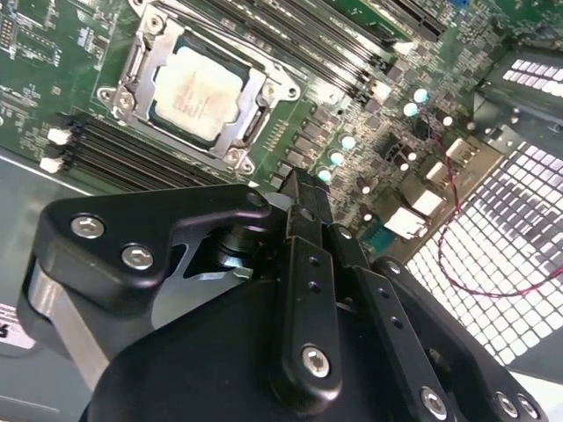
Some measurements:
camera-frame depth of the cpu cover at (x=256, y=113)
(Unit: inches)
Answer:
8.2 inches
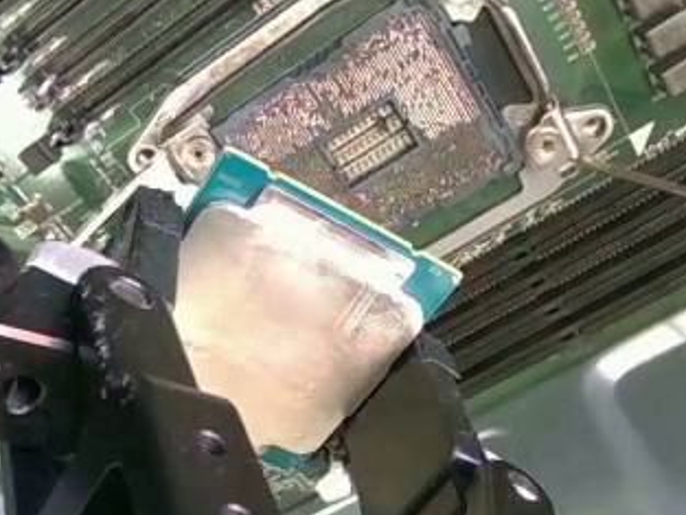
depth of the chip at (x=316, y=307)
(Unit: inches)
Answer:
5.6 inches
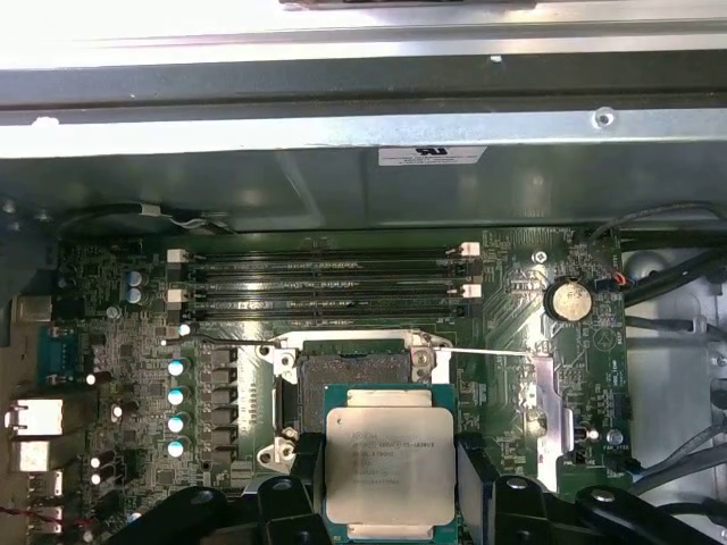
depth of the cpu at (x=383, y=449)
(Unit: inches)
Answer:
5.9 inches
